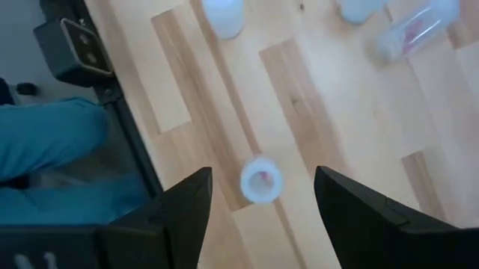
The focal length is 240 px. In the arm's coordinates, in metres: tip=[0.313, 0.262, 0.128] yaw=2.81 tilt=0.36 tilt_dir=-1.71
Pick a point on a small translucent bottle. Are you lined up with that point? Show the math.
Small translucent bottle: at (408, 36)
Spot straight below the gripper: (262, 160)
Error right in the picture ≈ 0.144 m
Error up in the picture ≈ 0.117 m
Picture right, in the arm's axes = (cos(yaw), sin(yaw)) = (cos(2.81), sin(2.81)) = (-0.946, 0.326)
Picture up, in the arm's axes = (-sin(yaw), cos(yaw)) = (-0.326, -0.946)
Move = error right × picture right + error up × picture up = 0.144 × (-0.946, 0.326) + 0.117 × (-0.326, -0.946) = (-0.174, -0.064) m
New position = tip + move = (0.313, 0.262) + (-0.174, -0.064) = (0.139, 0.198) m
Length of the move = √((-0.174)² + (-0.064)²) = 0.185 m
Lined up (within 0.02 m)? 0.185 ≥ 0.02, so no
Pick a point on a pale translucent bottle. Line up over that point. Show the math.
Pale translucent bottle: at (223, 10)
Spot straight below the gripper: (262, 160)
Error right in the picture ≈ -0.030 m
Error up in the picture ≈ 0.115 m
Picture right, in the arm's axes = (cos(yaw), sin(yaw)) = (cos(2.81), sin(2.81)) = (-0.946, 0.326)
Picture up, in the arm's axes = (-sin(yaw), cos(yaw)) = (-0.326, -0.946)
Move = error right × picture right + error up × picture up = -0.030 × (-0.946, 0.326) + 0.115 × (-0.326, -0.946) = (-0.009, -0.119) m
New position = tip + move = (0.313, 0.262) + (-0.009, -0.119) = (0.304, 0.143) m
Length of the move = √((-0.009)² + (-0.119)²) = 0.119 m
Lined up to begin with (within 0.02 m)? 0.119 ≥ 0.02, so no
